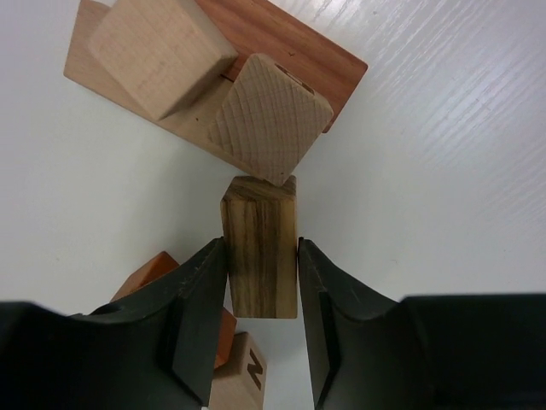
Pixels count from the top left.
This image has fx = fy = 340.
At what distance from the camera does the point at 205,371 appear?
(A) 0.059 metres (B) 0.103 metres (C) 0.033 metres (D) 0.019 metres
B
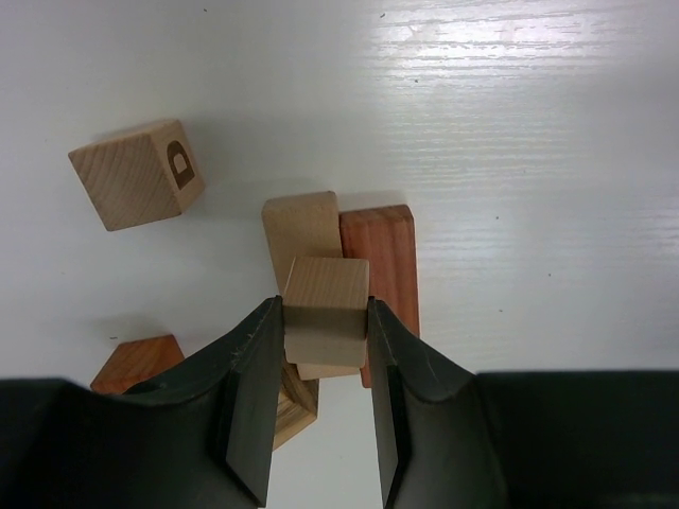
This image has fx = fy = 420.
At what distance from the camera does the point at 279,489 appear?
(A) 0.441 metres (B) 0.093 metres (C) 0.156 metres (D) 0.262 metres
D
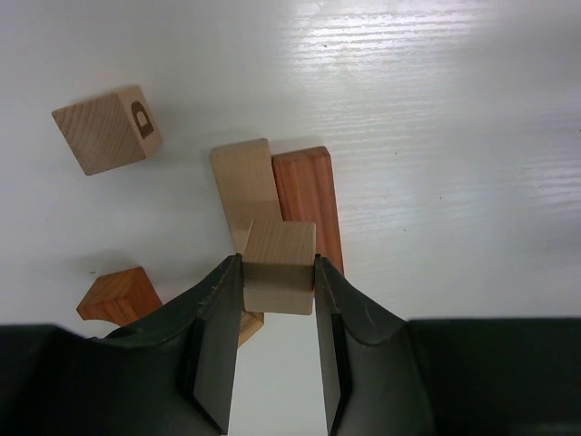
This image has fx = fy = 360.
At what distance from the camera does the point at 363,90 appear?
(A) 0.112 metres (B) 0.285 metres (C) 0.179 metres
C
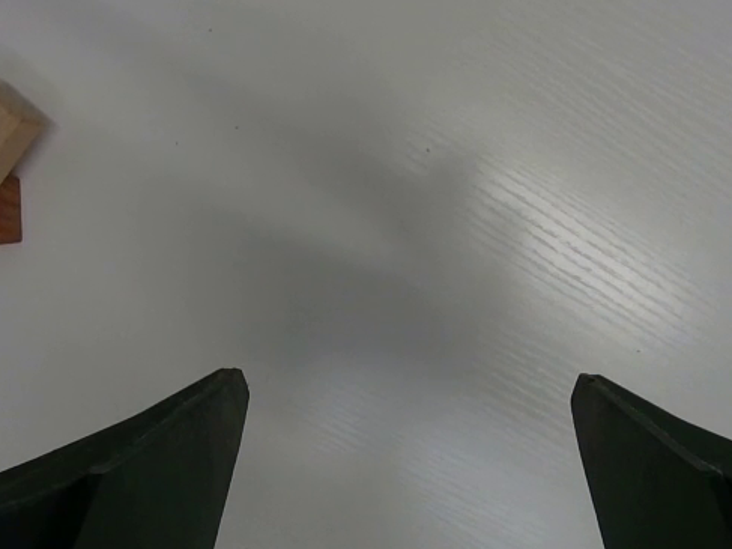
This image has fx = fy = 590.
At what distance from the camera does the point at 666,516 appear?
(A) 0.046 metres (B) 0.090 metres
B
